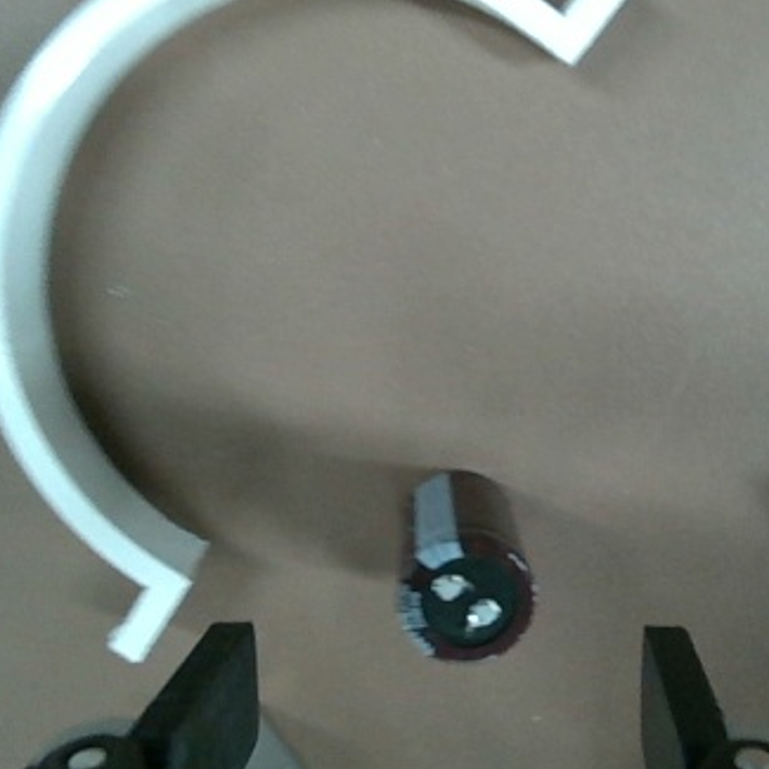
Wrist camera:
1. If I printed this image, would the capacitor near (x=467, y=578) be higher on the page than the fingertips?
Yes.
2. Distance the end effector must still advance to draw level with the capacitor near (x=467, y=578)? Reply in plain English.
Counting only the direction the gripper points, the capacitor near (x=467, y=578) is ahead of the jaw tips by 1.2in.
